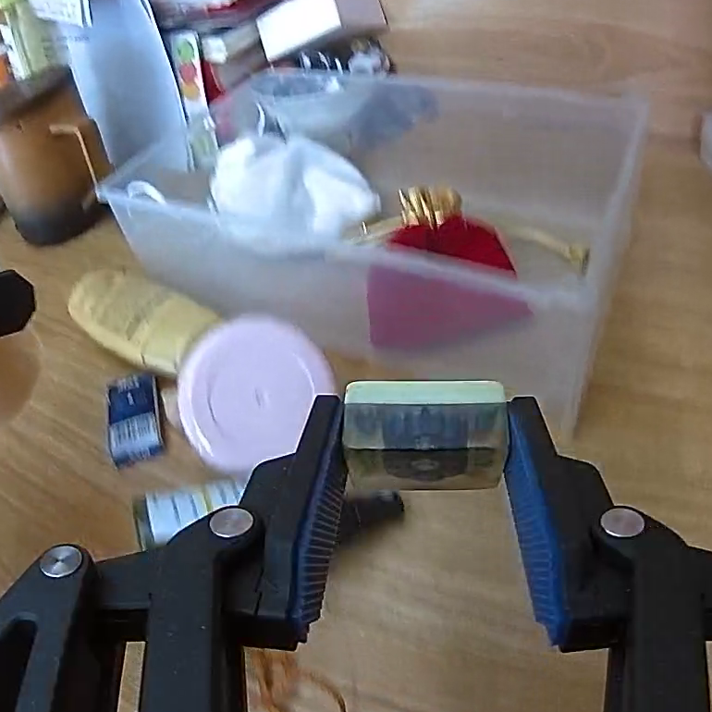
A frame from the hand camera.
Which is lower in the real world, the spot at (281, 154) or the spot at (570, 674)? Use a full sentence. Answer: The one that's lower is the spot at (570, 674).
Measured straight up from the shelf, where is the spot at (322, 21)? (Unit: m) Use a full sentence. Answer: Relative to the shelf, the height of the spot at (322, 21) is 0.099 meters.
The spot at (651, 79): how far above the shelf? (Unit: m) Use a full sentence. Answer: Measured up from the shelf, the spot at (651, 79) is at 0.046 meters.
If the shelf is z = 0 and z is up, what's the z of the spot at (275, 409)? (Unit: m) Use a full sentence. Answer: Relative to the shelf, the height of the spot at (275, 409) is 0.038 meters.
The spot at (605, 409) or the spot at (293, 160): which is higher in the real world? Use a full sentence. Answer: The one that's higher is the spot at (293, 160).
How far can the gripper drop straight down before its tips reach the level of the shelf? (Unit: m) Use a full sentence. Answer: The fingertips are 0.087 meters off the shelf.
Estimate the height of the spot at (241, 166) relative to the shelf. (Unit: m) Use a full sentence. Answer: Measured up from the shelf, the spot at (241, 166) is at 0.052 meters.
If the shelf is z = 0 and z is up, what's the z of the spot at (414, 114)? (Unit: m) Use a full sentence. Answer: Relative to the shelf, the height of the spot at (414, 114) is 0.052 meters.
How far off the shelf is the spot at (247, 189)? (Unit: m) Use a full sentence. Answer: Measured up from the shelf, the spot at (247, 189) is at 0.044 meters.
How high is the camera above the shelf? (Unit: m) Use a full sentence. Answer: The camera is 0.199 meters above the shelf.
